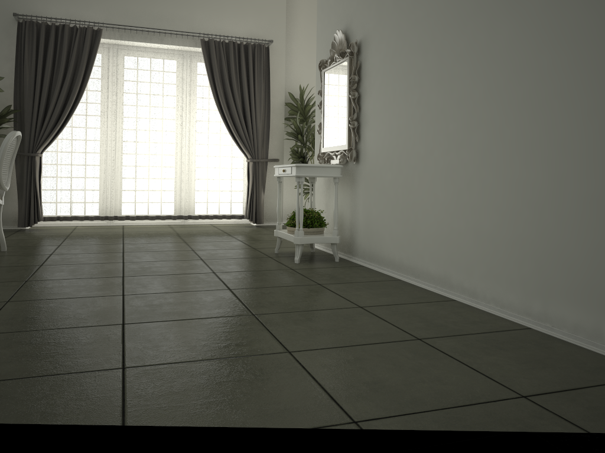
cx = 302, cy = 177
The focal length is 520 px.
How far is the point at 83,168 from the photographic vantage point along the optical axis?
674 cm

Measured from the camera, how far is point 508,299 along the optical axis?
2620 mm

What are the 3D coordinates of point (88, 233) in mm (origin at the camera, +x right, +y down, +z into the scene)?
(-2506, 665, 6121)

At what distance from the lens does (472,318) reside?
2585 millimetres

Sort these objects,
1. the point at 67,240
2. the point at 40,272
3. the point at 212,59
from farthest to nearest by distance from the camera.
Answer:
1. the point at 212,59
2. the point at 67,240
3. the point at 40,272

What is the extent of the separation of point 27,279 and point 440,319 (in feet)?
8.50

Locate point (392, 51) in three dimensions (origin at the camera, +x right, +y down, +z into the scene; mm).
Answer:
(654, -923, 3809)

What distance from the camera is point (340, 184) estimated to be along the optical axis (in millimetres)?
4671

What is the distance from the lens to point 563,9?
232cm

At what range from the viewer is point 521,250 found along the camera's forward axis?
2.54 m

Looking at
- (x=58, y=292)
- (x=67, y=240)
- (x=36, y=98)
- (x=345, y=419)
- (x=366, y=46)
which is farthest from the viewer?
(x=36, y=98)

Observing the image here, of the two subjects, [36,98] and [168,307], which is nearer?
[168,307]

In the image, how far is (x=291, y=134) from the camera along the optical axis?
7.35 m

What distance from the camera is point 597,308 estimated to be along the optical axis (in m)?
2.13

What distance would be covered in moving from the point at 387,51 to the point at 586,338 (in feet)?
7.87

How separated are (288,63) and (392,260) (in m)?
4.97

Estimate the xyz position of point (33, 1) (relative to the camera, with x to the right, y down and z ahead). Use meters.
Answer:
(-3.41, -2.24, 6.63)

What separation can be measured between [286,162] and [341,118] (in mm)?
3581

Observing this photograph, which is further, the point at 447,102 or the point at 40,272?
the point at 40,272

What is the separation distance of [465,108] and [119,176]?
204 inches

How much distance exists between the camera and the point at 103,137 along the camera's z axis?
22.6ft

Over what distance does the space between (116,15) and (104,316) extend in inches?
215

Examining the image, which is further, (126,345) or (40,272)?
(40,272)
